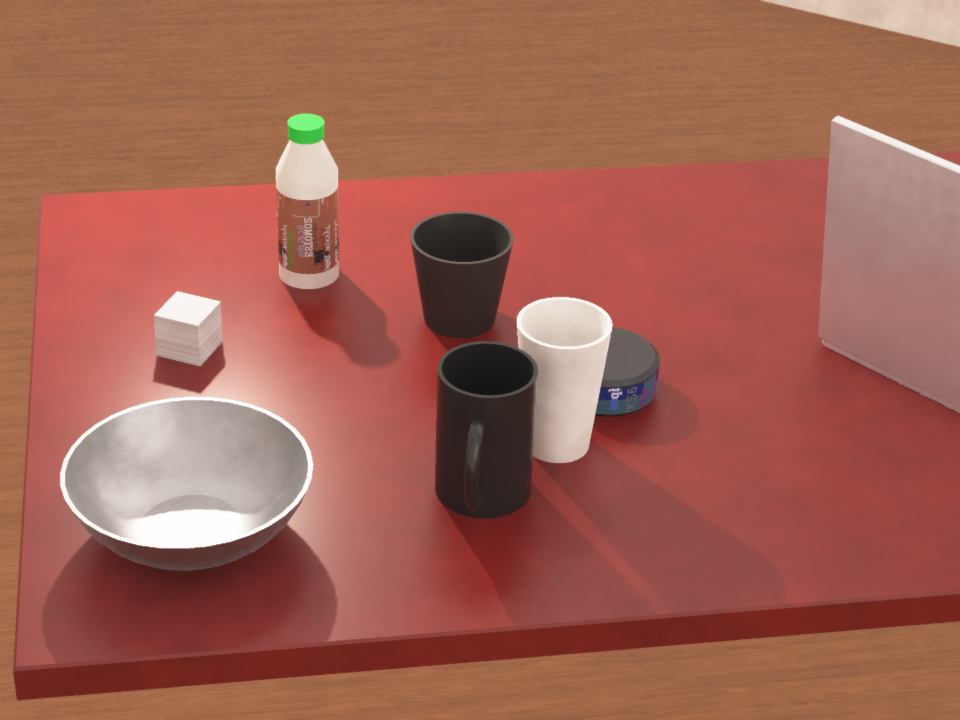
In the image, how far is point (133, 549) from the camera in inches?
52.37

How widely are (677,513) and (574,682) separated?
101.7cm

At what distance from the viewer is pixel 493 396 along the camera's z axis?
138.7cm

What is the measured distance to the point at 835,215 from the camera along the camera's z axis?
156.3 cm

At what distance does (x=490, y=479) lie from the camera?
4.680ft

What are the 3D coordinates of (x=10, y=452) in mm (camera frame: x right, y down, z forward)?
(-664, 131, 2790)

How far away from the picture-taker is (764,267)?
1.756 metres

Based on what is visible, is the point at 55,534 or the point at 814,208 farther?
the point at 814,208

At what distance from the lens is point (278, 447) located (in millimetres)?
1447

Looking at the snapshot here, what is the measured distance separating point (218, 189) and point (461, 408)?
538 millimetres

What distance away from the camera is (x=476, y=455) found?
4.514 ft

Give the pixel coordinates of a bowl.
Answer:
[187, 481]

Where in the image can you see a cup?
(460, 285)

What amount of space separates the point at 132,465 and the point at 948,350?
0.636 metres

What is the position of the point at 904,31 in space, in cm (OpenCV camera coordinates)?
(87.5, -67.7, 406.9)

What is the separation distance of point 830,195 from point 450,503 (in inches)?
15.52

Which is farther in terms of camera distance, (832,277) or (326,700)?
(326,700)

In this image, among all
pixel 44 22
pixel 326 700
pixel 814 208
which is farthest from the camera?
pixel 44 22

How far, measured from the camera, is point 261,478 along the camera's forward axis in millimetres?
1450
